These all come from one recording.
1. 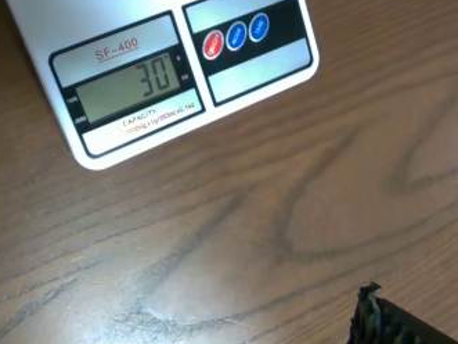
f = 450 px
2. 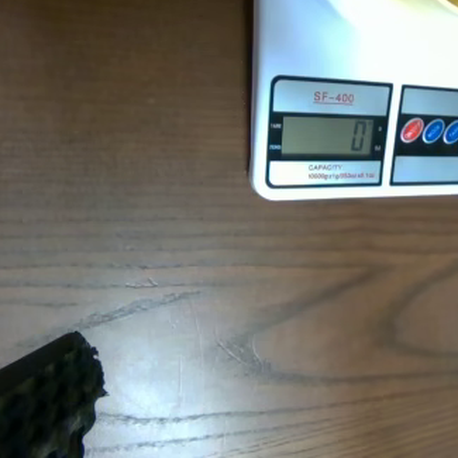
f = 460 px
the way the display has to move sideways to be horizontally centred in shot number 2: left.
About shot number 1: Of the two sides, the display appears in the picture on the left.
